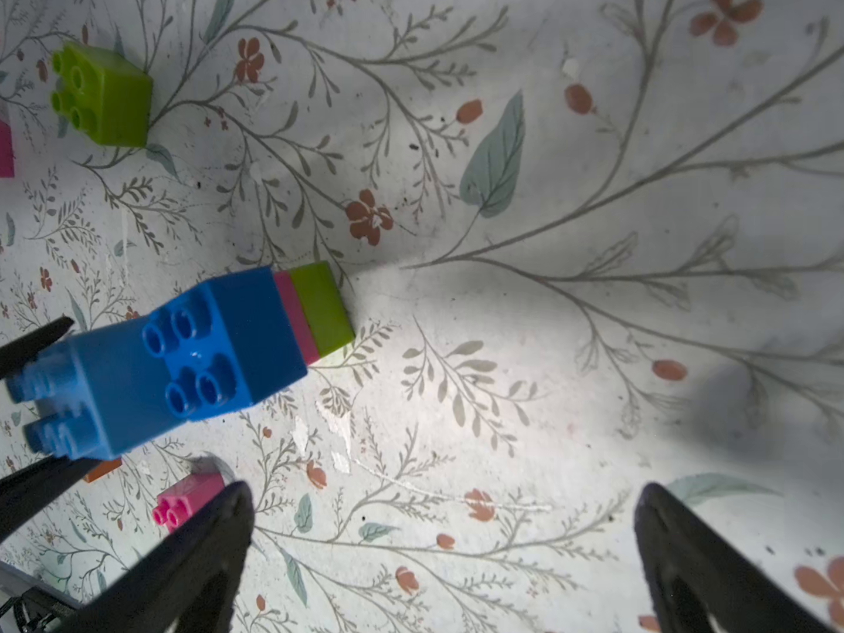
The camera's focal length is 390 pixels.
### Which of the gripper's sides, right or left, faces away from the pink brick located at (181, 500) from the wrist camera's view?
Right

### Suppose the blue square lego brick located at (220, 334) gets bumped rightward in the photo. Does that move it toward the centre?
Yes

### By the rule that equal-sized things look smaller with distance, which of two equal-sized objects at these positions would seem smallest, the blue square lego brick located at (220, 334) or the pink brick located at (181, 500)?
The pink brick

